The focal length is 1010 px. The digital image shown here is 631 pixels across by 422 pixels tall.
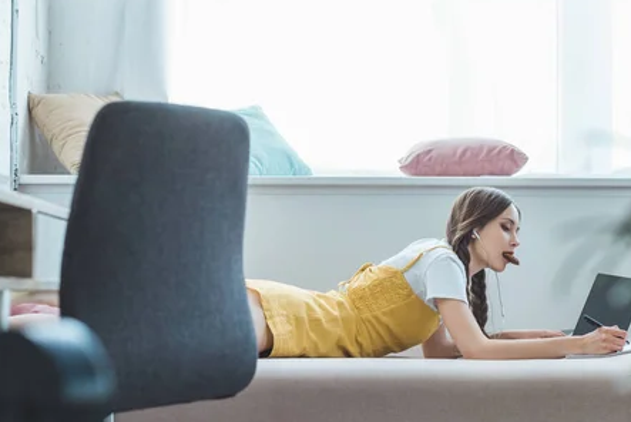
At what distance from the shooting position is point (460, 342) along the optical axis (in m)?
2.35

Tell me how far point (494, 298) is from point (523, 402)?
3.47 ft

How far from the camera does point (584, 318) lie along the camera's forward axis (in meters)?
2.50

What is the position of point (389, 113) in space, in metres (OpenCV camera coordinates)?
(0.25, -0.34, 3.49)

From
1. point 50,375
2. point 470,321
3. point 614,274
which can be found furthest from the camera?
point 614,274

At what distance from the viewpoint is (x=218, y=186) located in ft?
5.10

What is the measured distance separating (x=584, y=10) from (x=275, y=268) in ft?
4.54

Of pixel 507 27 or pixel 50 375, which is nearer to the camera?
pixel 50 375

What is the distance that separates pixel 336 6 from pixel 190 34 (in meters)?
0.52

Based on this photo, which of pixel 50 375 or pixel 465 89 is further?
pixel 465 89

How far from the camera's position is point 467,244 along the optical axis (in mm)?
2663

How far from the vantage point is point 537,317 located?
3.05m

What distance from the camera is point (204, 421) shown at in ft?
6.76

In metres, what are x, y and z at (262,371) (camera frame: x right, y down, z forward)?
(-0.11, 0.33, 2.07)

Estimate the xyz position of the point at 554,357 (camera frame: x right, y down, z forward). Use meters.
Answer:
(0.55, 0.33, 2.30)

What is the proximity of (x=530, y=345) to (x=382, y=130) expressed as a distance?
53.5 inches

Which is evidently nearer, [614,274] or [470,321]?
[470,321]

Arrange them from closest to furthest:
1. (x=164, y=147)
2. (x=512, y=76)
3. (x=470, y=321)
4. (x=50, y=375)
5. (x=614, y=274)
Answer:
(x=50, y=375) → (x=164, y=147) → (x=470, y=321) → (x=614, y=274) → (x=512, y=76)

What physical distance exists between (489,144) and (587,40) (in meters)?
0.61

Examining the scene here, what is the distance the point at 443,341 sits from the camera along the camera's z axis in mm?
2713

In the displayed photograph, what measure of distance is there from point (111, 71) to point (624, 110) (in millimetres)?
1759

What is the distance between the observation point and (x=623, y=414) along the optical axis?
2035 millimetres

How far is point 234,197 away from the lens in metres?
1.59
